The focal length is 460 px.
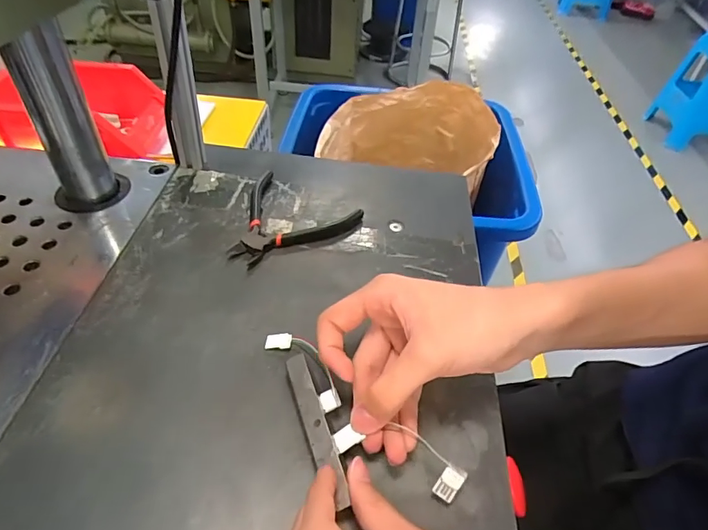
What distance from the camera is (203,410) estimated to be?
0.289m

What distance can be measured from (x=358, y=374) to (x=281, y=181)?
0.789ft

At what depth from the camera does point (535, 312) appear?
0.265 meters

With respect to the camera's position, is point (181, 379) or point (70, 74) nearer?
point (181, 379)

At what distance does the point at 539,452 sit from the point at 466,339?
0.240 metres

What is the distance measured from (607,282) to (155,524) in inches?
11.98

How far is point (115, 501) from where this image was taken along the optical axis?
9.77 inches

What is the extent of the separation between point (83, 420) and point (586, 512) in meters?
0.388

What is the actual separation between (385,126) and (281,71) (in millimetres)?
1847

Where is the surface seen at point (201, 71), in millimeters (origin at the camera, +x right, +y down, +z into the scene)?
(-852, -1081, 2561)

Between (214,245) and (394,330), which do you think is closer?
(394,330)

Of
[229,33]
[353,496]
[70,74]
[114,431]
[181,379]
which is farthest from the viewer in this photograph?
[229,33]

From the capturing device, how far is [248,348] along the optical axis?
1.058 ft

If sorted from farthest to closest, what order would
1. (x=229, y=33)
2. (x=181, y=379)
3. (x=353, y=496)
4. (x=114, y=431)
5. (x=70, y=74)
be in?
(x=229, y=33) → (x=70, y=74) → (x=181, y=379) → (x=114, y=431) → (x=353, y=496)

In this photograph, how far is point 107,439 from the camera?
26.8 cm

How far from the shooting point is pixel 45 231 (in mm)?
386

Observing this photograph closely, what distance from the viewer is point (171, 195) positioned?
1.400 ft

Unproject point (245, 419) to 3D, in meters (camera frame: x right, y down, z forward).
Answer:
(-0.068, 0.097, 0.289)

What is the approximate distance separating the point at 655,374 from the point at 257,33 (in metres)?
2.134

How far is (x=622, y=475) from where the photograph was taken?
1.248 feet

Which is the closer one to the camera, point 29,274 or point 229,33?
point 29,274

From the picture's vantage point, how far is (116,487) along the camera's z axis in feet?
0.829

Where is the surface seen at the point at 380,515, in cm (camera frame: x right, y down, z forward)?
(1.3, 12.3, 22.6)
